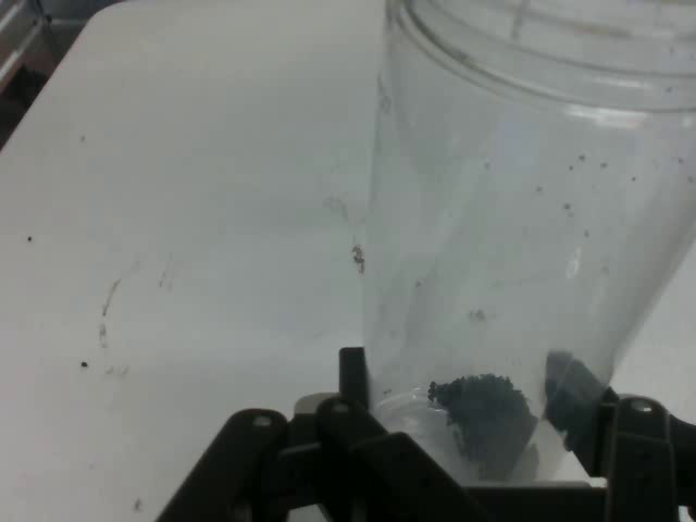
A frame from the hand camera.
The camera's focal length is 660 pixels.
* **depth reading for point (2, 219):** 35 centimeters
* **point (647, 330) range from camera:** 27 centimeters
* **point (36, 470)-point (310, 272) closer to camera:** point (36, 470)
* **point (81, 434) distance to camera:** 26 centimeters
